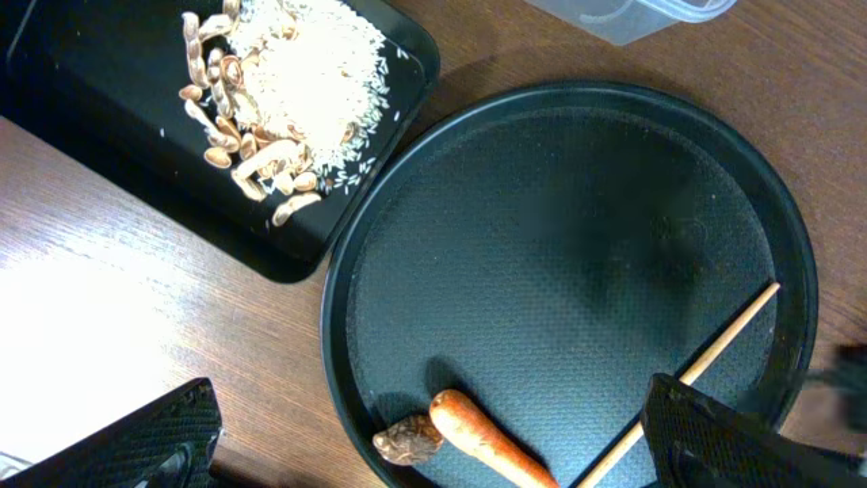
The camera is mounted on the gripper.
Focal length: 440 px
Would turning the camera to the right make the black bin at x=81, y=149 drift toward the edge of the frame? -> yes
To move the black bin at x=81, y=149 farther from the frame's centre, would a left or right pan of the camera help? -> right
